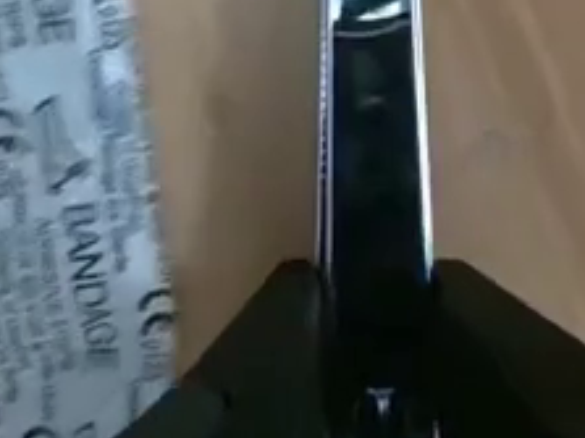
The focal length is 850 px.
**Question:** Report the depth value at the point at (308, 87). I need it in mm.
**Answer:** Looks like 109 mm.

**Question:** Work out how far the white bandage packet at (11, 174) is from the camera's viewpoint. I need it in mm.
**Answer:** About 106 mm.

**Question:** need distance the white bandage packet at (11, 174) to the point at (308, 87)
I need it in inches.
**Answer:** Somewhere around 1.5 in.

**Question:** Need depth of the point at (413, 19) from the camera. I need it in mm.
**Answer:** Depth: 101 mm.

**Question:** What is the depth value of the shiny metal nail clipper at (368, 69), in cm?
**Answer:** Close to 10.1 cm.

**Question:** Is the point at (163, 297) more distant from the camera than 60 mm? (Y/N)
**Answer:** Y

